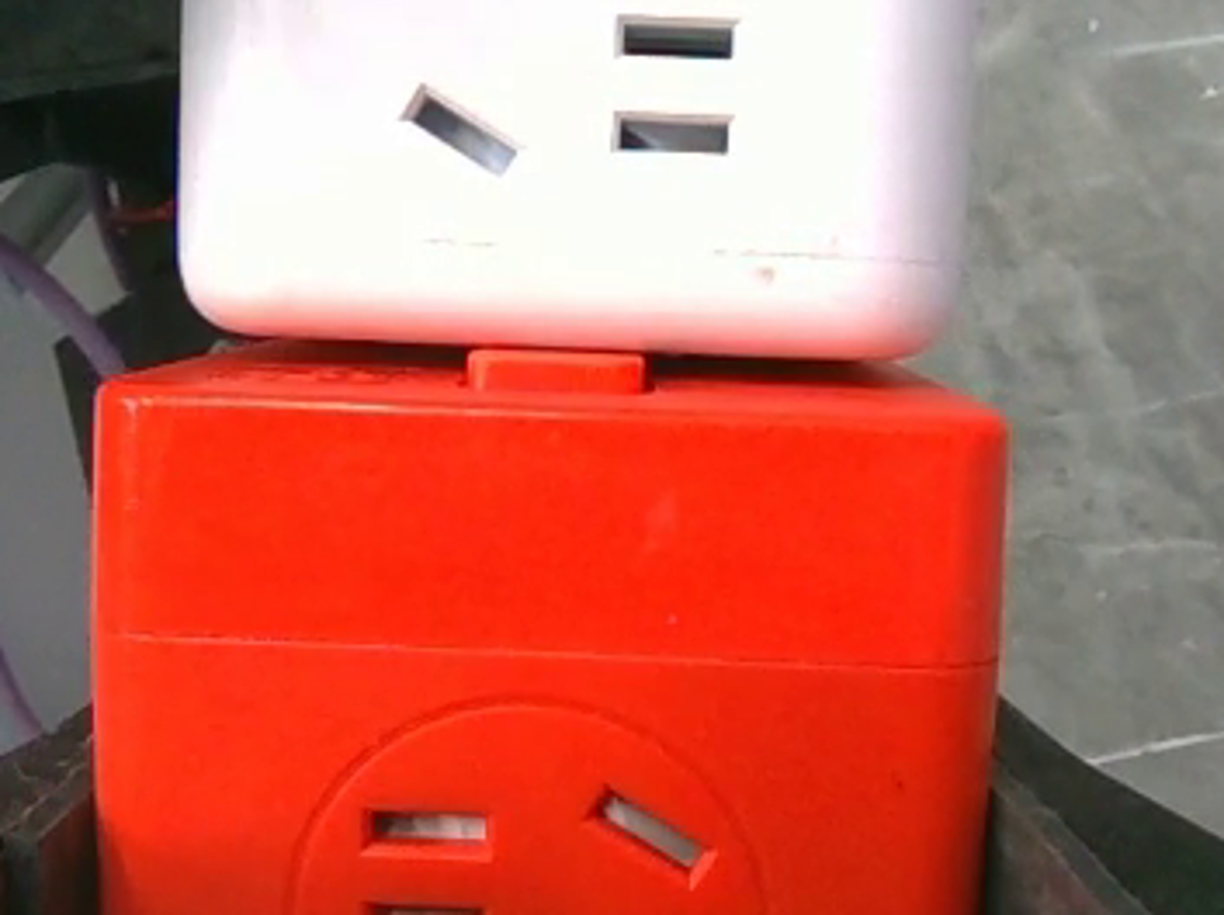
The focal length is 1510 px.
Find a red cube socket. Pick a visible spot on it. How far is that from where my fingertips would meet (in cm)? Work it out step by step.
Where the fingertips would meet: at (565, 660), depth ≈ 14.9 cm
Red cube socket: at (532, 861), depth ≈ 9.6 cm
Ahead = object depth − fingertip depth = 9.6 − 14.9 = -5.3 cm
Right of the fingertips ≈ 0.0 cm
Down from the fingertips ≈ 0.6 cm
Distance = √(ahead² + right² + down²) = √((-5.3)² + 0.0² + 0.6²) = 5.3 cm
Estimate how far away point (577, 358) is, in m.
0.10
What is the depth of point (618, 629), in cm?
9.4
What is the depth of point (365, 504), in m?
0.09
